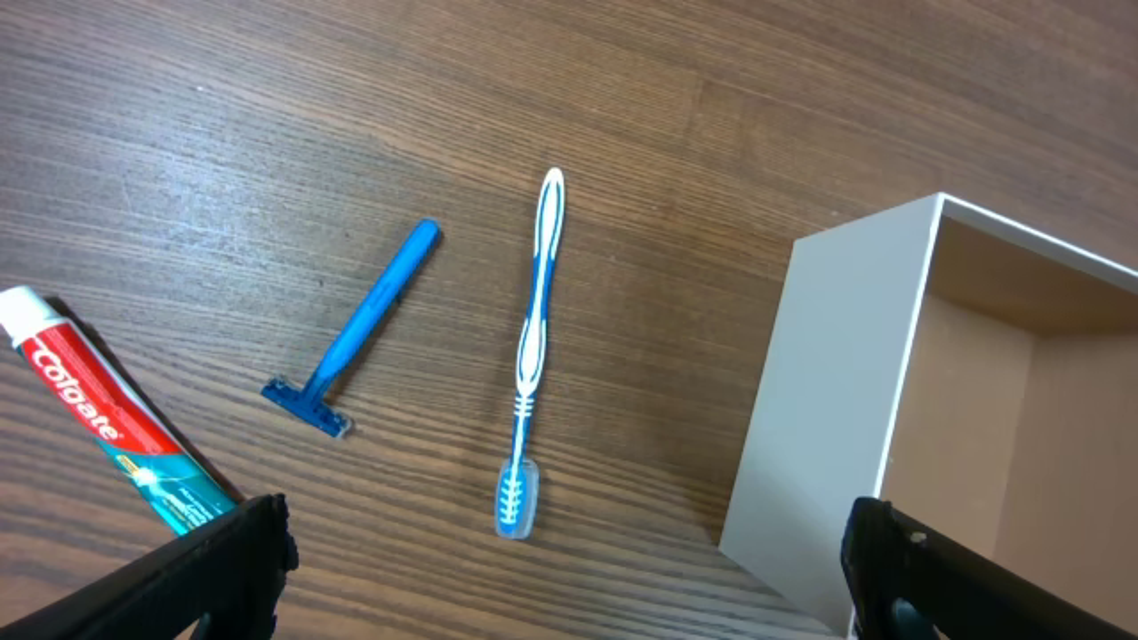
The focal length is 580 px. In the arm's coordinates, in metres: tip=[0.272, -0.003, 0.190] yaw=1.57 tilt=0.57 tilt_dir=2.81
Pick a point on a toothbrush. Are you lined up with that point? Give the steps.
Toothbrush: pixel (516, 504)
Where the gripper would land: (485, 418)
Gap right in the image ≈ 0.013 m
Gap up in the image ≈ -0.038 m
Image right, in the arm's axes = (cos(yaw), sin(yaw)) = (cos(1.57), sin(1.57)) = (0.001, 1.000)
Image up, in the arm's axes = (-sin(yaw), cos(yaw)) = (-1.000, 0.001)
Move = gap right × image right + gap up × image up = 0.013 × (0.001, 1.000) + (-0.038) × (-1.000, 0.001) = (0.038, 0.013) m
New position = tip + move = (0.272, -0.003) + (0.038, 0.013) = (0.310, 0.010) m
Length of the move = √(0.038² + 0.013²) = 0.040 m
Lined up (within 0.02 m)? 0.040 ≥ 0.02, so no
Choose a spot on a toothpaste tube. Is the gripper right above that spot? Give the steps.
Toothpaste tube: pixel (180, 489)
Where the gripper would land: (485, 418)
Gap right in the image ≈ -0.134 m
Gap up in the image ≈ -0.028 m
Image right, in the arm's axes = (cos(yaw), sin(yaw)) = (cos(1.57), sin(1.57)) = (0.001, 1.000)
Image up, in the arm's axes = (-sin(yaw), cos(yaw)) = (-1.000, 0.001)
Move = gap right × image right + gap up × image up = -0.134 × (0.001, 1.000) + (-0.028) × (-1.000, 0.001) = (0.028, -0.134) m
New position = tip + move = (0.272, -0.003) + (0.028, -0.134) = (0.300, -0.137) m
Length of the move = √(0.028² + (-0.134)²) = 0.137 m
Lined up (within 0.02 m)? 0.137 ≥ 0.02, so no
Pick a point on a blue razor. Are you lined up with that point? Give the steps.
Blue razor: pixel (303, 402)
Where the gripper would land: (485, 418)
Gap right in the image ≈ -0.085 m
Gap up in the image ≈ 0.010 m
Image right, in the arm's axes = (cos(yaw), sin(yaw)) = (cos(1.57), sin(1.57)) = (0.001, 1.000)
Image up, in the arm's axes = (-sin(yaw), cos(yaw)) = (-1.000, 0.001)
Move = gap right × image right + gap up × image up = -0.085 × (0.001, 1.000) + 0.010 × (-1.000, 0.001) = (-0.010, -0.085) m
New position = tip + move = (0.272, -0.003) + (-0.010, -0.085) = (0.262, -0.088) m
Length of the move = √((-0.010)² + (-0.085)²) = 0.086 m
Lined up (within 0.02 m)? 0.086 ≥ 0.02, so no
